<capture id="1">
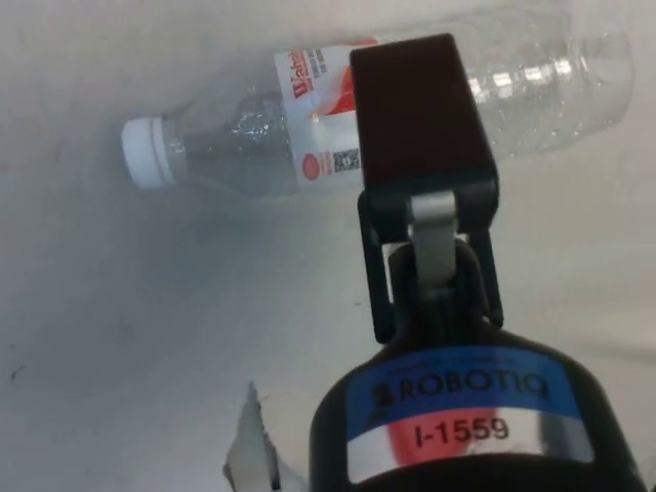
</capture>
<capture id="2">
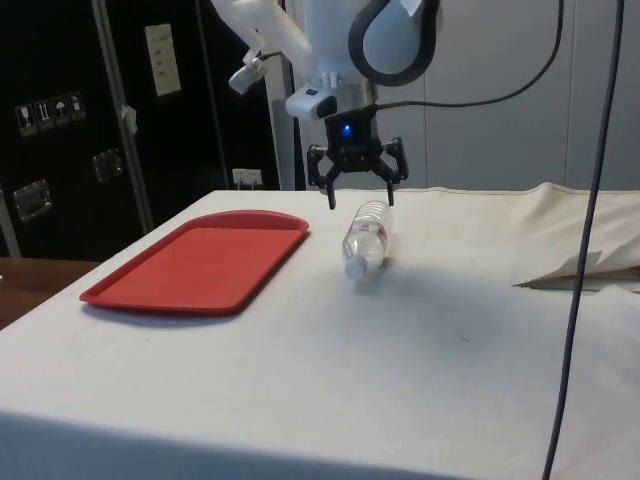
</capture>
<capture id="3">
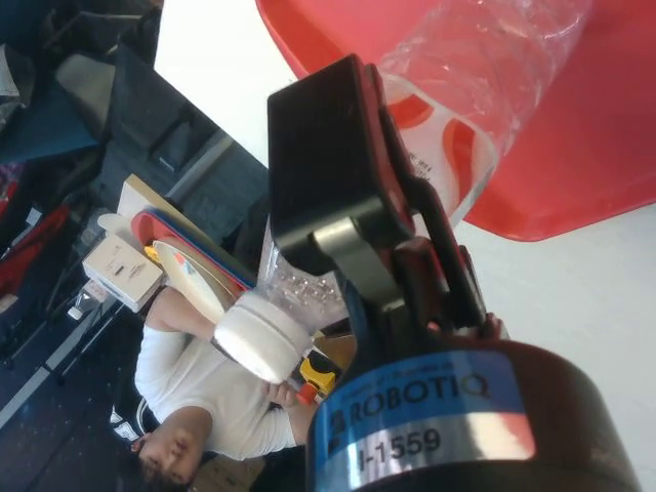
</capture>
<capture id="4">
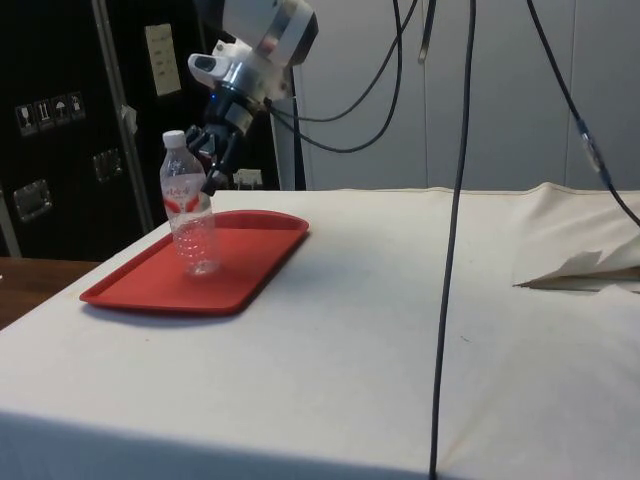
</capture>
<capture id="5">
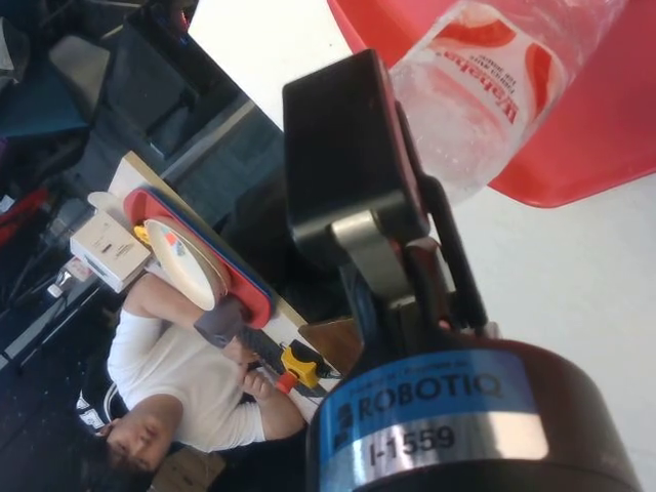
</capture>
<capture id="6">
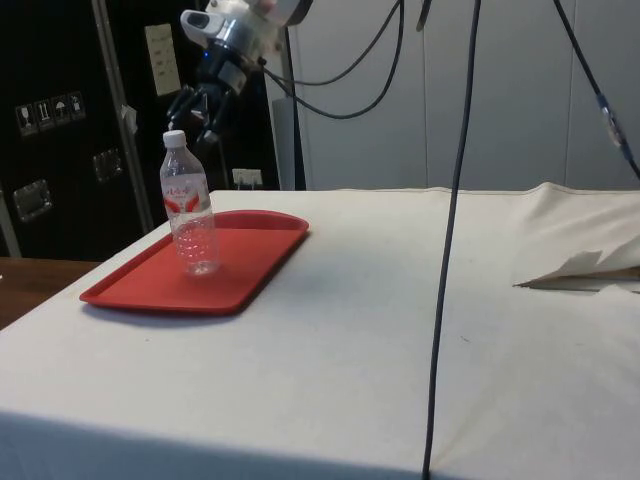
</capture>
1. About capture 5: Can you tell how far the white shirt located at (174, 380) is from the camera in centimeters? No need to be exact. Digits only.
185
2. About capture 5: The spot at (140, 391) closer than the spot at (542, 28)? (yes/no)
no
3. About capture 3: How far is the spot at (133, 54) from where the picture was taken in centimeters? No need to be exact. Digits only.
135
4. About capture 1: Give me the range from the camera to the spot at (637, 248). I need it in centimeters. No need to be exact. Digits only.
44
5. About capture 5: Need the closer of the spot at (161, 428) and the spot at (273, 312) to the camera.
spot at (273, 312)
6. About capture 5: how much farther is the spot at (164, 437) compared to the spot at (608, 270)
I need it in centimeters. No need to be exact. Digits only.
125
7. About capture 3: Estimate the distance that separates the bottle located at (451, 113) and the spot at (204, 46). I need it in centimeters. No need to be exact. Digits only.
35
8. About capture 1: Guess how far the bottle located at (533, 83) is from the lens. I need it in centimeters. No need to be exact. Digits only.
27
